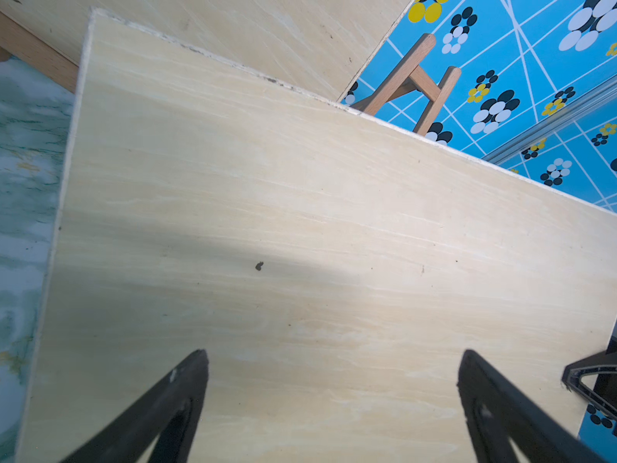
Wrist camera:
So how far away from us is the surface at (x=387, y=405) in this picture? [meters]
0.188 meters
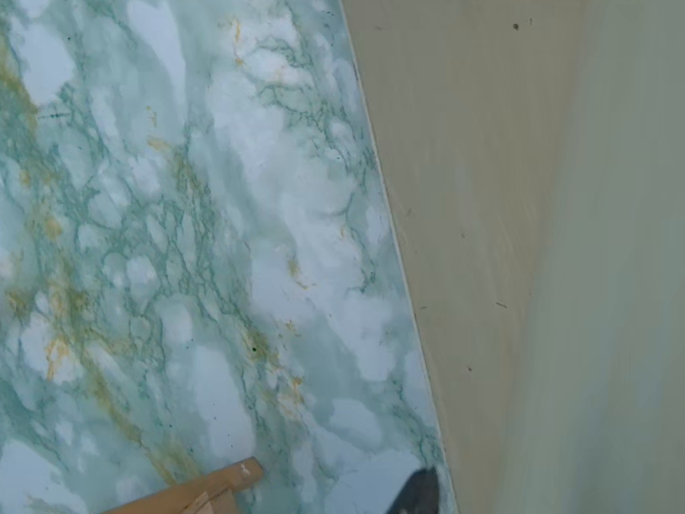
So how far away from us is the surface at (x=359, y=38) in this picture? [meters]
0.325 meters
